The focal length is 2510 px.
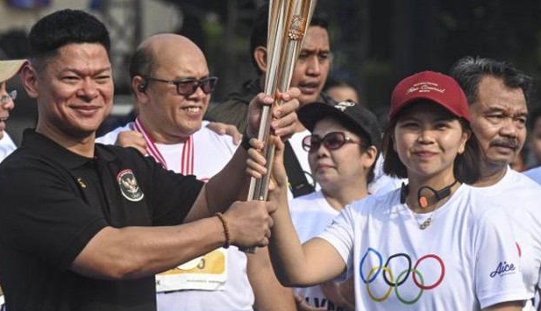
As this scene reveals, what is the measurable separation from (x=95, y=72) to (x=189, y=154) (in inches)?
104

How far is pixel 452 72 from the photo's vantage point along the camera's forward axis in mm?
10752

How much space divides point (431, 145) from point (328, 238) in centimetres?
55

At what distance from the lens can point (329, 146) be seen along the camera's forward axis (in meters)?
11.3

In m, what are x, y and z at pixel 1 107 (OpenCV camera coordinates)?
(-1.13, -0.20, 10.55)

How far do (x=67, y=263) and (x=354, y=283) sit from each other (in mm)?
1807

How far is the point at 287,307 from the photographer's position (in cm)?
1078

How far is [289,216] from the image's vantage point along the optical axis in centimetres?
840

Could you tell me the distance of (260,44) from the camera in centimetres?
1264

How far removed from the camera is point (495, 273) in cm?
815

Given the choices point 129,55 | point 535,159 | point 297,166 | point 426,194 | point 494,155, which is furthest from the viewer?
point 129,55

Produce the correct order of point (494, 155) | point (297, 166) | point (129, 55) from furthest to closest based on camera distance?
1. point (129, 55)
2. point (297, 166)
3. point (494, 155)

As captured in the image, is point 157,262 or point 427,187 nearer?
point 157,262

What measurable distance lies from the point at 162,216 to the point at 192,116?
6.95 ft

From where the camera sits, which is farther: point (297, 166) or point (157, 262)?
point (297, 166)

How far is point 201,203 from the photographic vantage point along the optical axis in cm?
826

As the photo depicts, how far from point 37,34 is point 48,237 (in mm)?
864

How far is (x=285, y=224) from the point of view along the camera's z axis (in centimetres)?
832

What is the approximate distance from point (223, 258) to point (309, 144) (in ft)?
5.16

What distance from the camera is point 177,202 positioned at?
27.1 feet

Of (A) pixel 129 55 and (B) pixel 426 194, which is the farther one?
(A) pixel 129 55

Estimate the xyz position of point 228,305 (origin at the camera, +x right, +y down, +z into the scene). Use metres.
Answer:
(-0.17, 0.60, 10.08)

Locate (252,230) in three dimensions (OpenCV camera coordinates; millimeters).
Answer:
(-55, 224, 7441)
